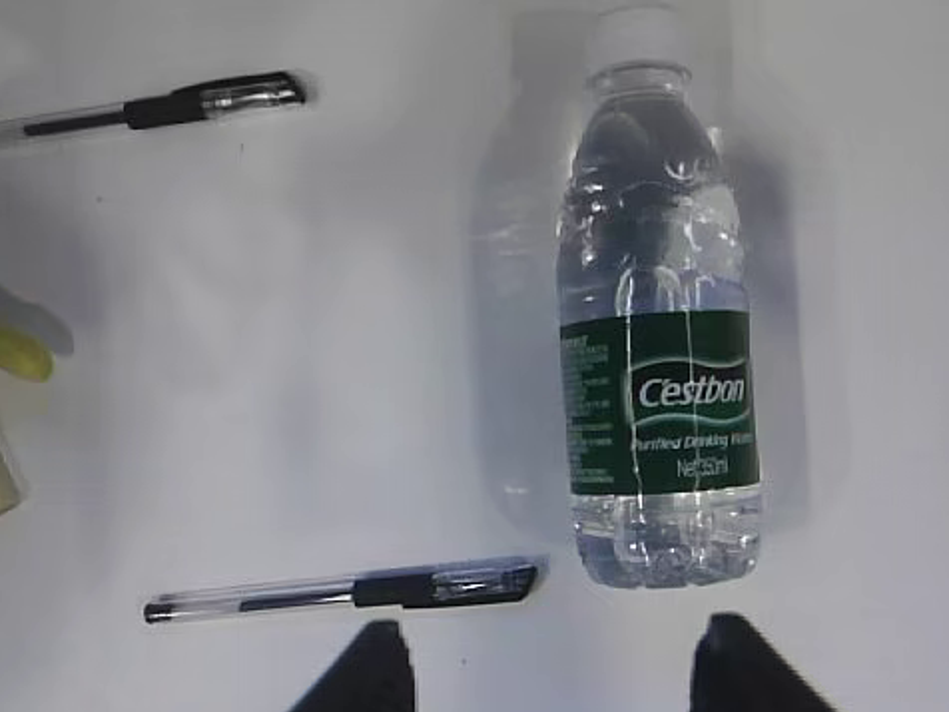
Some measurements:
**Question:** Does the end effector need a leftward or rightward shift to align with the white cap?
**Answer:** right

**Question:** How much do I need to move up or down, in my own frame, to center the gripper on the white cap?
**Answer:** 6.2 cm up

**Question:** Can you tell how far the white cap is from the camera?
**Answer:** 29.7 cm

